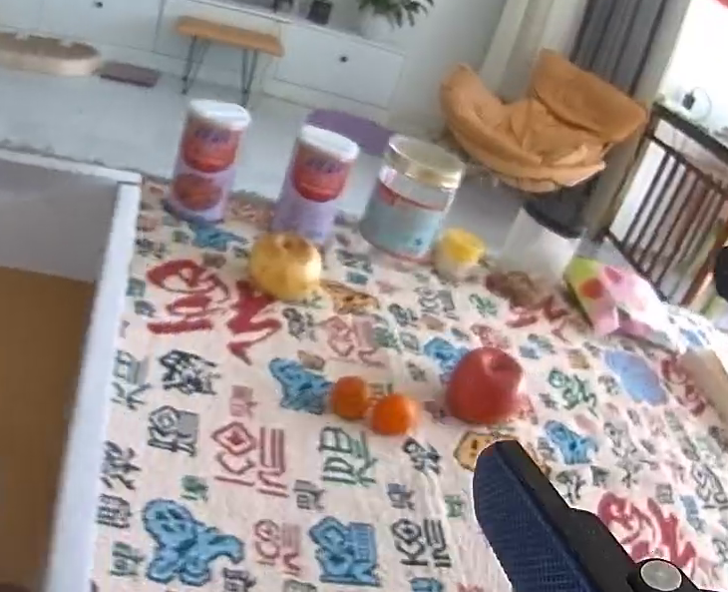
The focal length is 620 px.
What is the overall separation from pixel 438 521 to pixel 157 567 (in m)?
0.193

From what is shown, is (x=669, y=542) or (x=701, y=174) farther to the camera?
(x=701, y=174)

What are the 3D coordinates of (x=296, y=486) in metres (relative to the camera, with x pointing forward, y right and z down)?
(0.387, -0.041, 0.124)

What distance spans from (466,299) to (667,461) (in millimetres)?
286

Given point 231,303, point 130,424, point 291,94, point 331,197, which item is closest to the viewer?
point 130,424

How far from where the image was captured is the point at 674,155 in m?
2.279

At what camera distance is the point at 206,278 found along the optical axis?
1.775 ft

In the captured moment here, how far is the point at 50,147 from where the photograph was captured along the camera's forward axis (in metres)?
1.740

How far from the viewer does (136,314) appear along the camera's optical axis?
1.513 ft

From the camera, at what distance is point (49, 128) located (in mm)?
1827

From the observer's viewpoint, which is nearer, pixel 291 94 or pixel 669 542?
pixel 669 542

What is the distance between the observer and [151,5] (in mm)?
2442

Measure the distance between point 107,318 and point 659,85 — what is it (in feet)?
8.754

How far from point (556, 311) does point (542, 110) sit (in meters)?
1.919

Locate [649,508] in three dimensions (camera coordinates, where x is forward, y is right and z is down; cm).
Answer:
(49.6, 26.8, 18.9)

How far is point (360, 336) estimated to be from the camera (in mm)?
552

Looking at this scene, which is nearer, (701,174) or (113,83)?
(701,174)

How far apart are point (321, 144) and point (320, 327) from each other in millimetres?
184

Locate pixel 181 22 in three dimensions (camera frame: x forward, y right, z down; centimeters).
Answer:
(238.5, -75.0, -118.5)

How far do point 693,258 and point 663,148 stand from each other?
0.502m

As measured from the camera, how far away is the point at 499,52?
280.5cm

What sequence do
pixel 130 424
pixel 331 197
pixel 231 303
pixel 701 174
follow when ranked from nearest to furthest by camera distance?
pixel 130 424
pixel 231 303
pixel 331 197
pixel 701 174

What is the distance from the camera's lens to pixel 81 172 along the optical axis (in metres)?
0.415
